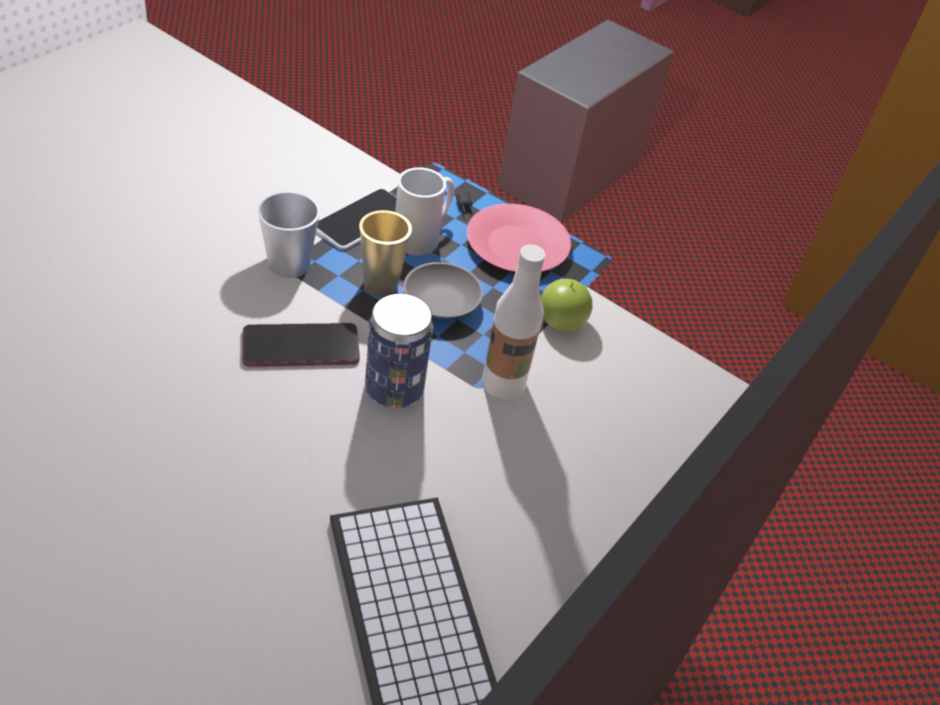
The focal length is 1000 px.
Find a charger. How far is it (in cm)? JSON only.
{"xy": [464, 201], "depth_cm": 158.0}
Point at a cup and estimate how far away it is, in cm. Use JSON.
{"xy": [288, 243], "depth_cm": 137.7}
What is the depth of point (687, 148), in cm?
321.8
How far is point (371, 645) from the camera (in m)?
1.045
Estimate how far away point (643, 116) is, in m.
2.933
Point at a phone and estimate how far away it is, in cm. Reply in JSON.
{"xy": [300, 345], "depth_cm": 133.8}
